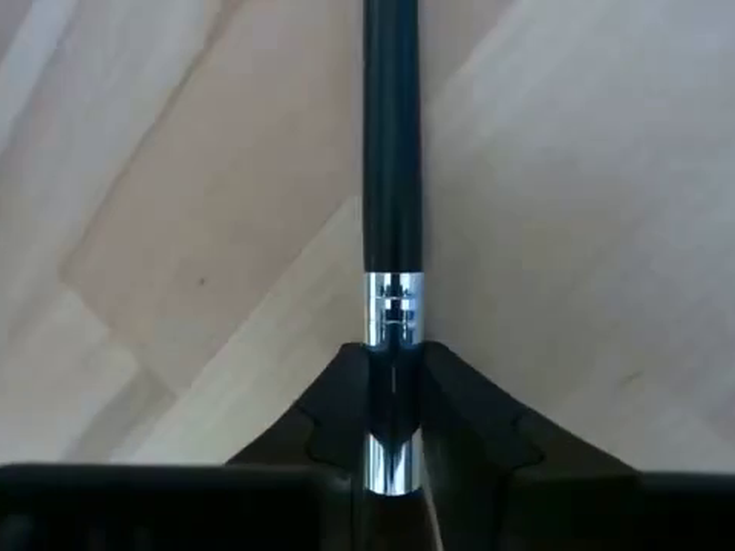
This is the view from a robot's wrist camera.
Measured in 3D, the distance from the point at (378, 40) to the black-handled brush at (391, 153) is 23 millimetres.
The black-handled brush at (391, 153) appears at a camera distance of 102 millimetres.
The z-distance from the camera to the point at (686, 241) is 97 millimetres.
